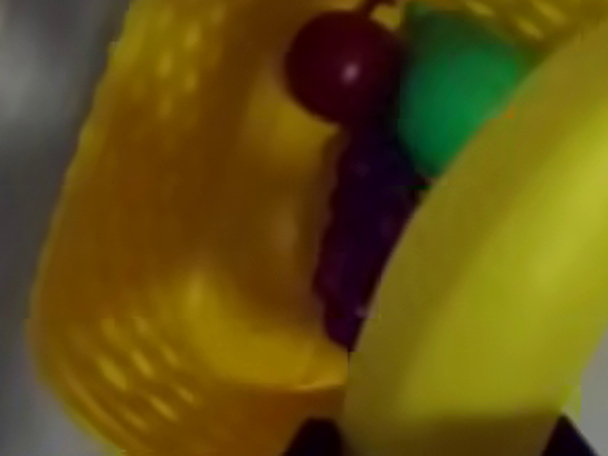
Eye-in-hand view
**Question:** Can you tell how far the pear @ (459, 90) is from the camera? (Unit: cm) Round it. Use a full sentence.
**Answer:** The camera is separated from the pear @ (459, 90) by 30 cm.

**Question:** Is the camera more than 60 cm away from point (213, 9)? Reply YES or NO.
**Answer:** NO.

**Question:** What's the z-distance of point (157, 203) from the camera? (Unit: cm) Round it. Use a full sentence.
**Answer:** In camera coordinates, point (157, 203) has a depth of 32 cm.

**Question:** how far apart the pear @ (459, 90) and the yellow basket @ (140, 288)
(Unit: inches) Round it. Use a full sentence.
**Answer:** The Euclidean distance from the pear @ (459, 90) to the yellow basket @ (140, 288) measures 6 in.

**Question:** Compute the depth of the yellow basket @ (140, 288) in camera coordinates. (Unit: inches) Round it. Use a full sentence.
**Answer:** In camera coordinates, the yellow basket @ (140, 288) has a depth of 13 in.

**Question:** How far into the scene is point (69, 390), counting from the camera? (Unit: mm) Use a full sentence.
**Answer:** The distance between the lens and point (69, 390) is 263 mm.

